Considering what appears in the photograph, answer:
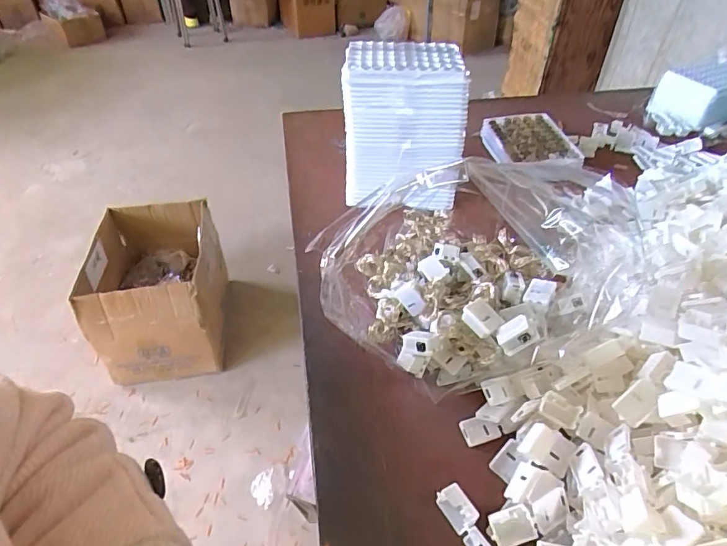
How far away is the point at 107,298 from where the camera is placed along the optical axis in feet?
3.445

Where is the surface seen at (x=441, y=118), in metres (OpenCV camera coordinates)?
(0.083, -0.164, 0.501)

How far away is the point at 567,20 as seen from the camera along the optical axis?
1.252 meters

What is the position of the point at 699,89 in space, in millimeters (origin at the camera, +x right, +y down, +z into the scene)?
(502, -274, 705)

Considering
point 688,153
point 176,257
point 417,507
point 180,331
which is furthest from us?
point 176,257

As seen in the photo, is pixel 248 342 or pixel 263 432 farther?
pixel 248 342

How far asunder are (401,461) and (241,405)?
0.930 meters

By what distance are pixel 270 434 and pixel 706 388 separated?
1006 mm

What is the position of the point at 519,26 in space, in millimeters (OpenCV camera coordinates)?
(459, -723, 1387)

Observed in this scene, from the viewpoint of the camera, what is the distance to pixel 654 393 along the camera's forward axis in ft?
1.020

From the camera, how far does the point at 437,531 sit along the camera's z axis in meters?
0.312

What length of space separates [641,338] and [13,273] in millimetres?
1851

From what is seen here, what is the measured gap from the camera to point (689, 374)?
0.293 meters

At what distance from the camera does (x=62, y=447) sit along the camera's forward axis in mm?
288

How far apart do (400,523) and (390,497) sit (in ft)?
0.058

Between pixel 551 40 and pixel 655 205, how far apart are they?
98.6 centimetres

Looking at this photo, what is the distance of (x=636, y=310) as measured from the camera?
36.6cm

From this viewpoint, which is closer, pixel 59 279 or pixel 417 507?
pixel 417 507

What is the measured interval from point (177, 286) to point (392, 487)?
0.904 metres

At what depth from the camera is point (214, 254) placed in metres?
1.235

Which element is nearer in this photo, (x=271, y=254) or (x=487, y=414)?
(x=487, y=414)

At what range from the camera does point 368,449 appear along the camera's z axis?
1.153 ft

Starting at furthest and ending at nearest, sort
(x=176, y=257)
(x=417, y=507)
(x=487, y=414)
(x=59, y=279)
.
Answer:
(x=59, y=279) → (x=176, y=257) → (x=487, y=414) → (x=417, y=507)
